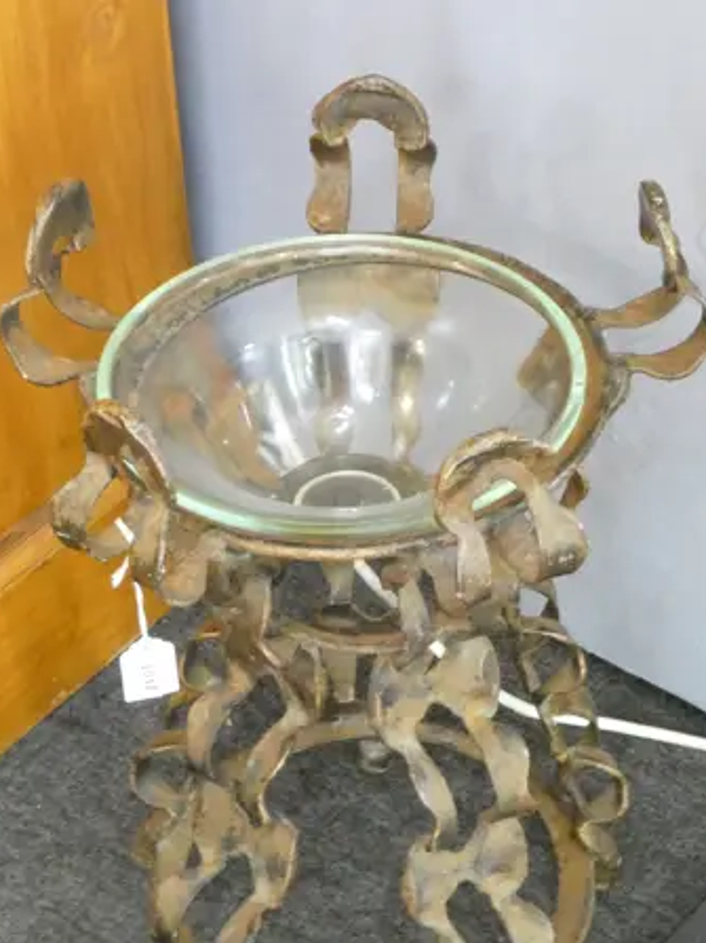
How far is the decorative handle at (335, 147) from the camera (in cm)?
162.3
